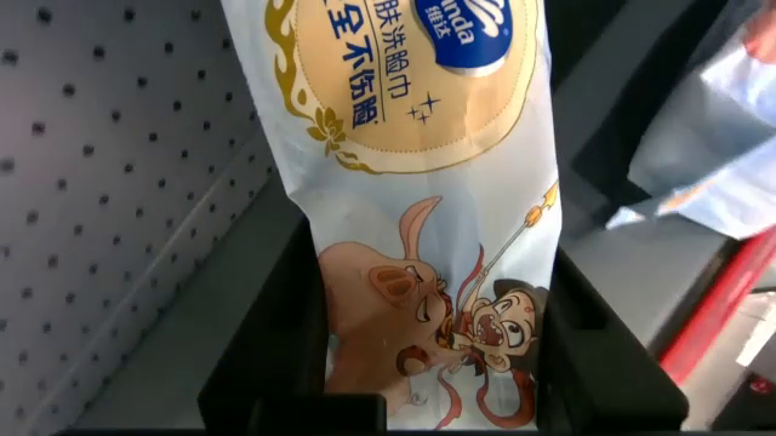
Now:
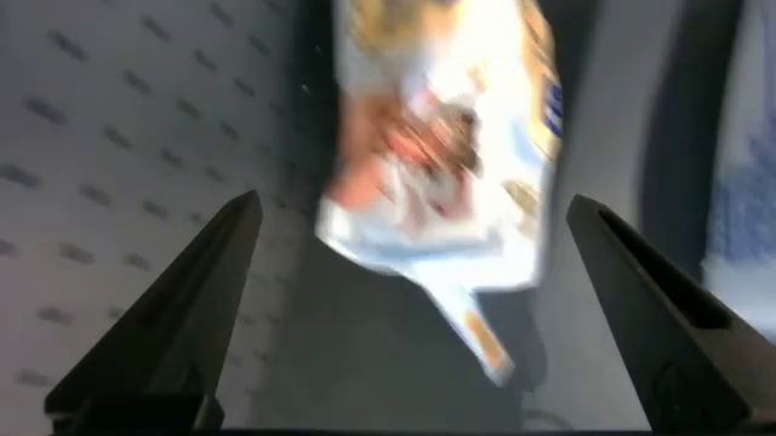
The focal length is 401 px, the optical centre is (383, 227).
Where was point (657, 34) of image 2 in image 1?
out of view
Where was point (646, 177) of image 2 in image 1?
[636, 86]
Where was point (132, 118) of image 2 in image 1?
out of view
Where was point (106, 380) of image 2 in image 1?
on the gripper
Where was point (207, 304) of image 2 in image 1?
on the gripper
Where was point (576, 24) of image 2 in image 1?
out of view
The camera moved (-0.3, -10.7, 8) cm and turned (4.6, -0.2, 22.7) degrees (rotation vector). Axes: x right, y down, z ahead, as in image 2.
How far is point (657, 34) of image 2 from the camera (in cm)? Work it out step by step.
Match in image 1: out of view, so can't triangulate
Depth by eye ~ 19.9 cm
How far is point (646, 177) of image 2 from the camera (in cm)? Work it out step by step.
Match in image 1: (636, 86)
Lens distortion: small
With the camera's turn undone = (636, 86) rotated by (-4.6, 0.2, -22.7) degrees = (564, 37)
Parallax in y = 37 - 177 = -140 px
Pixels from centre = 37 - 227 = -190 px
Depth = (focal length * move down - pixels from centre * move ahead) / parallax = (401 * (-10.7) - (-190) * 8) / (-140) = (-4290.7 - (-1520)) / (-140) = -2770.7 / (-140) = 19.8 cm
